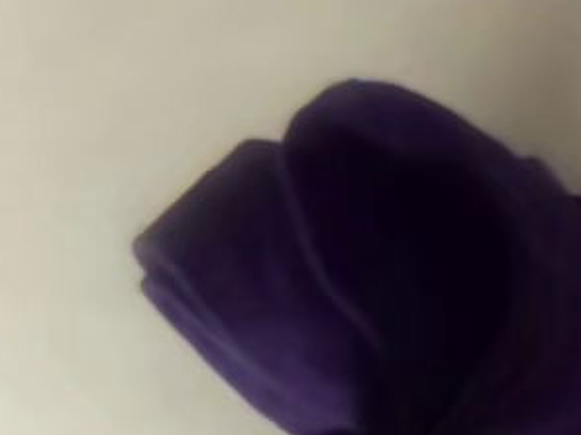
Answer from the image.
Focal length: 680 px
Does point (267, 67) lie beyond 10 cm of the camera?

Yes

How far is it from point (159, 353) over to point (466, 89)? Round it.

15 cm

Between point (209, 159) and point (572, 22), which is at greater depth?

Point (572, 22)

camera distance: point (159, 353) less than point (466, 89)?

Yes

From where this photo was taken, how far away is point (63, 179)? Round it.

23 cm

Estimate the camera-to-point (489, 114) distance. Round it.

26 cm

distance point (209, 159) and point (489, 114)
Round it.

11 cm

